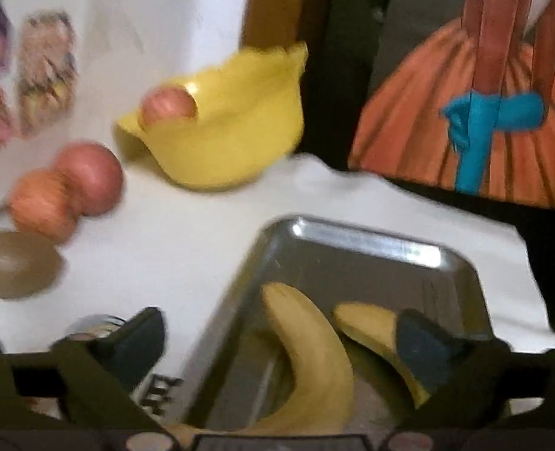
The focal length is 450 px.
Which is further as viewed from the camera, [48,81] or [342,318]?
[48,81]

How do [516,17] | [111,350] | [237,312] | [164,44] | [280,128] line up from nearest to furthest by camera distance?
[111,350]
[237,312]
[280,128]
[164,44]
[516,17]

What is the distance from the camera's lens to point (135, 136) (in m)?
0.507

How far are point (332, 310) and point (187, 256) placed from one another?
0.129 metres

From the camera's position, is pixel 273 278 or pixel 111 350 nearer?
pixel 111 350

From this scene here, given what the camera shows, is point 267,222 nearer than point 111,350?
No

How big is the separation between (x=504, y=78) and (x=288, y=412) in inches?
33.08

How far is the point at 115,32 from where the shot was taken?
0.411m

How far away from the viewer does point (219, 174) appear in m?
0.448

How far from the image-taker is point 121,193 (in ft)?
1.302

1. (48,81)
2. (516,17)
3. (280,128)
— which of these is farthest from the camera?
(516,17)

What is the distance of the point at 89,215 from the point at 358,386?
0.273 m

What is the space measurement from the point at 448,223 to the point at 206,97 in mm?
342

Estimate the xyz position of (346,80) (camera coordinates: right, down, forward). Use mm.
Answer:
(132, -274, 807)

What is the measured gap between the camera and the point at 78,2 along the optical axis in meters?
0.338

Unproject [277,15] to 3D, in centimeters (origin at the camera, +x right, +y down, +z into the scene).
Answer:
(0.0, -28.7, 56.5)

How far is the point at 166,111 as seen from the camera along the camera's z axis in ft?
1.493

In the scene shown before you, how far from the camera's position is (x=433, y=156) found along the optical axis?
88.0 cm

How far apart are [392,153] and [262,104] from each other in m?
0.541

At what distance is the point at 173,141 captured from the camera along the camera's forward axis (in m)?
0.416

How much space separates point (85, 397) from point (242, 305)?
0.242m

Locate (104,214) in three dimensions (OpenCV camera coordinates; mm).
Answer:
(-160, -9, 390)

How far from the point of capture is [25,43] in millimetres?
291
